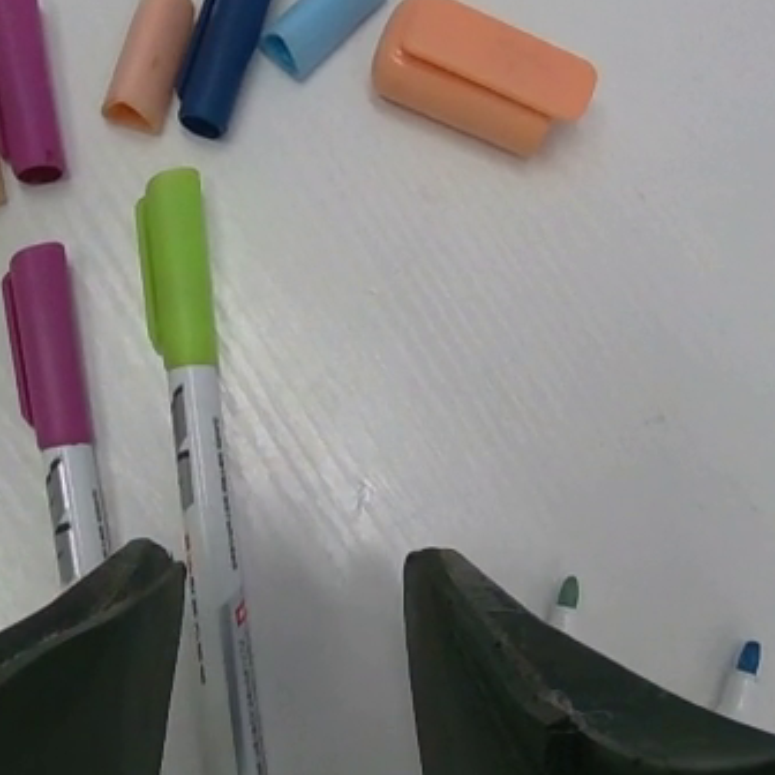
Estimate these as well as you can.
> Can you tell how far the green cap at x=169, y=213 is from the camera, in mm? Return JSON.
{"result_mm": 184}
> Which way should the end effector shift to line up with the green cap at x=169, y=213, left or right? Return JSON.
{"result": "left"}
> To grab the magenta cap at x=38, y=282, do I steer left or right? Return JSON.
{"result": "left"}
